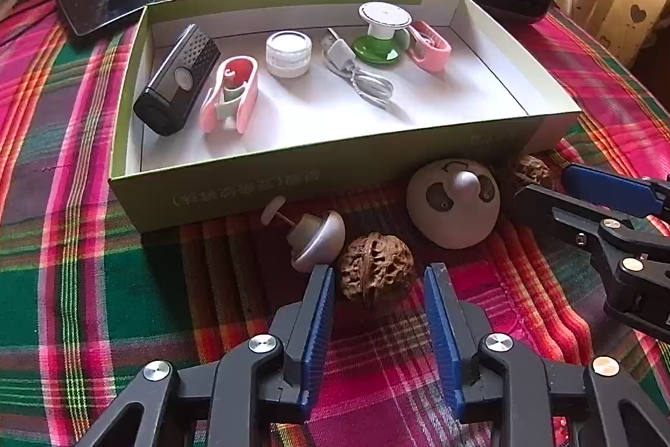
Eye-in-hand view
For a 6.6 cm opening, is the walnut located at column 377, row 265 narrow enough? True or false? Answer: true
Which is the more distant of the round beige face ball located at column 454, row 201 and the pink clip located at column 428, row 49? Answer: The pink clip, it's more distant.
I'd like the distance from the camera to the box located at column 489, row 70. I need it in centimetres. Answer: 25.7 cm or so.
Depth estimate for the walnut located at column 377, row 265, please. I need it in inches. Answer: Depth: 4.7 in.
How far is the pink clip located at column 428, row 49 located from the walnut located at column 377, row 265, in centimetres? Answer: About 15.9 cm, straight-line.
